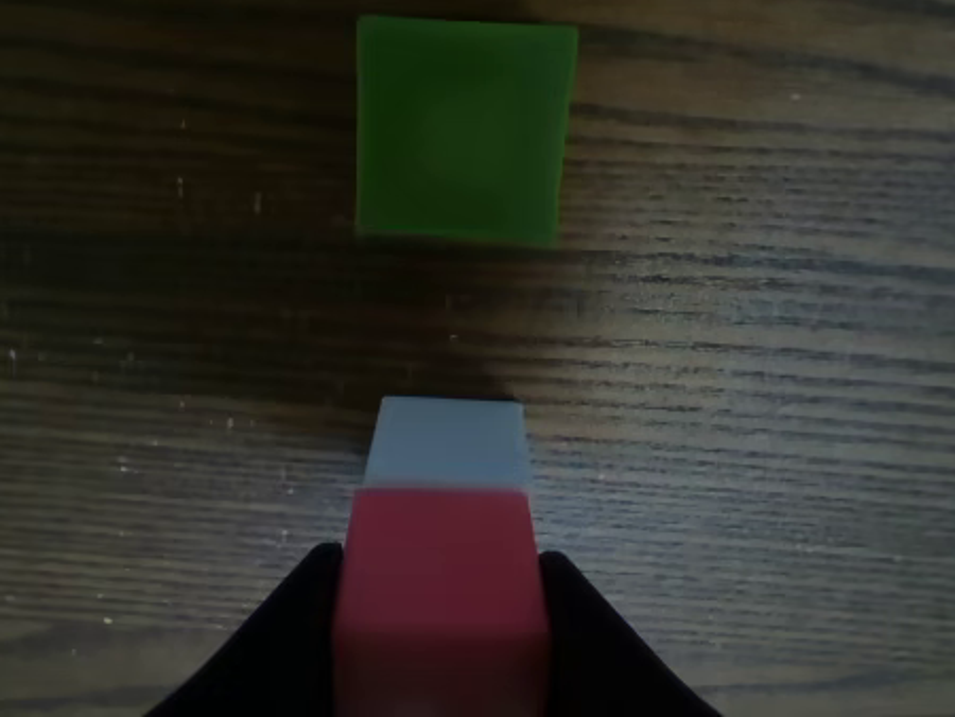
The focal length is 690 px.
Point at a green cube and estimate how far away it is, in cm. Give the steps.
Position in the image: (463, 128)
Opposite edges: (458, 241), (468, 23)
Apparent size = √((468 - 458)² + (241 - 23)²) = 218 px
True size ≈ 2.6 cm
Distance = focal length × true size / apparent size = 690 × 2.6 / 218 = 8.2 cm
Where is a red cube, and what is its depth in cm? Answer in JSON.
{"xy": [433, 616], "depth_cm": 7.6}
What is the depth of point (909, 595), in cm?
14.0
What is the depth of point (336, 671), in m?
0.075
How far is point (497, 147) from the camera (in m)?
0.083
